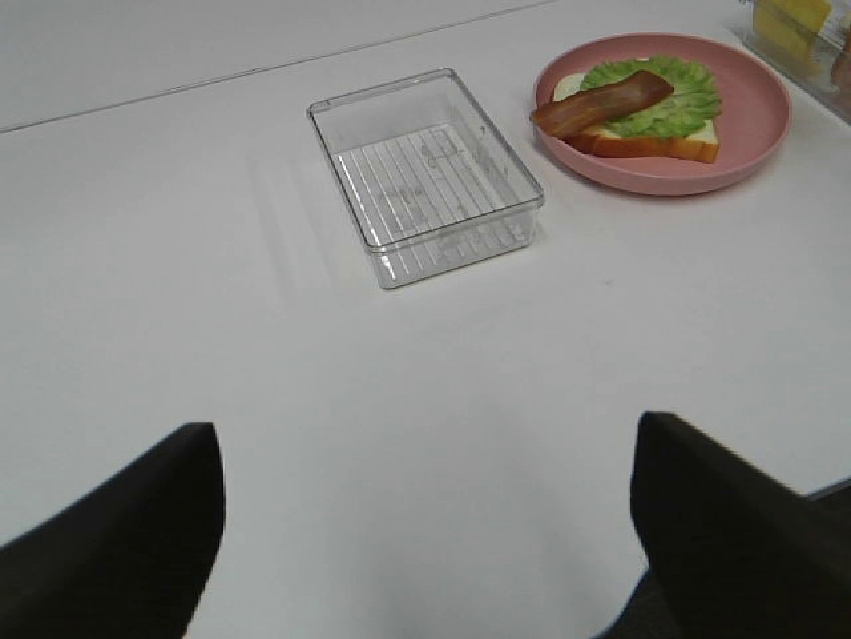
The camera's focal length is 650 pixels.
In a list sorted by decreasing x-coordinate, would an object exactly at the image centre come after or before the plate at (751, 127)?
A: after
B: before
A
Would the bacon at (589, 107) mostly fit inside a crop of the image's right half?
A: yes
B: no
A
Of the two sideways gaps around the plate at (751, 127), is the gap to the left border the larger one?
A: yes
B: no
A
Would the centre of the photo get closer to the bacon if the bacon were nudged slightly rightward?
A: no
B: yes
A
